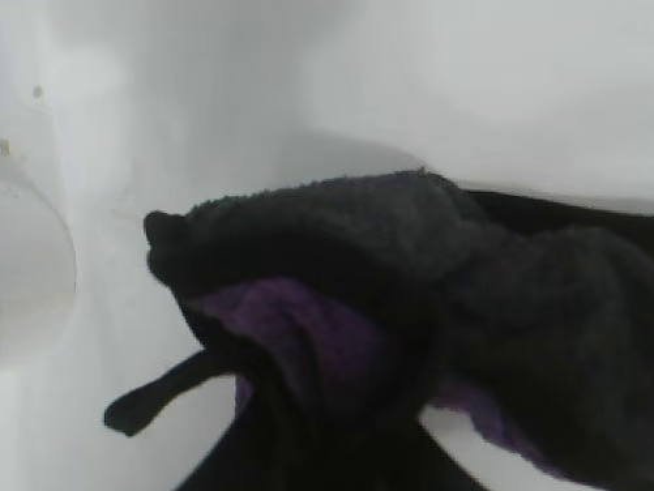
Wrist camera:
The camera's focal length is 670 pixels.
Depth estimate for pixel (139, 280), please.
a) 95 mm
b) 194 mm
b

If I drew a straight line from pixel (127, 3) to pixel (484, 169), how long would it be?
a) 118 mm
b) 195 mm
a

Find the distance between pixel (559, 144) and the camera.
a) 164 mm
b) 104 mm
a

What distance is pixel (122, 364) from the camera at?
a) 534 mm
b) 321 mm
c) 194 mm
c

